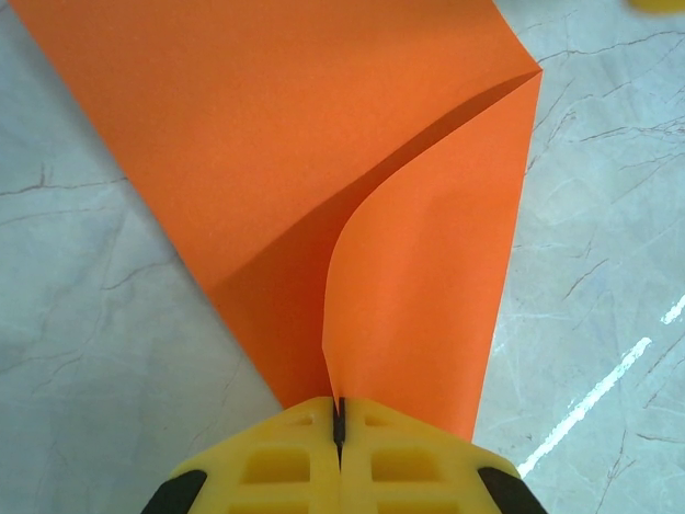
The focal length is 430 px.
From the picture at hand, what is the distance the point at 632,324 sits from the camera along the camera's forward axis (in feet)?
0.411

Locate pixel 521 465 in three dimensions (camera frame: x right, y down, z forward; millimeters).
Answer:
(47, 55, 113)

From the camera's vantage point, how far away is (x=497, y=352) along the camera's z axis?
4.33 inches

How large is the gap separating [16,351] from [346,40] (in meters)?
0.090

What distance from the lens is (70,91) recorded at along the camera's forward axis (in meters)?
0.078

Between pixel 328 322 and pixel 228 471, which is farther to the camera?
pixel 328 322

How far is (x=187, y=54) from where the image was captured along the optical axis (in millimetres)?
84

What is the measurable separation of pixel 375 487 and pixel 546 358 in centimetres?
7.6

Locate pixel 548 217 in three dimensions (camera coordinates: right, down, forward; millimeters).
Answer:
(55, -11, 115)

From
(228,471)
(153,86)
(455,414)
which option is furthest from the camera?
(455,414)

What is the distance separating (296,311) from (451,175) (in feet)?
0.156

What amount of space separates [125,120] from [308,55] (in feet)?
0.130

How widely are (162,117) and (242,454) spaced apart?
6.3 cm

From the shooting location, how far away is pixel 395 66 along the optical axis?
0.098 metres

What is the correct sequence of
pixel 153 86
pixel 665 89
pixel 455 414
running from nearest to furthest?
1. pixel 153 86
2. pixel 455 414
3. pixel 665 89

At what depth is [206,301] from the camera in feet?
0.285

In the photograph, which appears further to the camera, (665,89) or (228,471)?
(665,89)

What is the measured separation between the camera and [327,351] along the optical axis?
9.4 centimetres

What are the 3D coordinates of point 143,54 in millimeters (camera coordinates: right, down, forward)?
(-38, -39, 81)

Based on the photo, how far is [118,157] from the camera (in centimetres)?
8.1

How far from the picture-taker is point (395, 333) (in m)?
0.098

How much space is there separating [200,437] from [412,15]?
0.104 metres
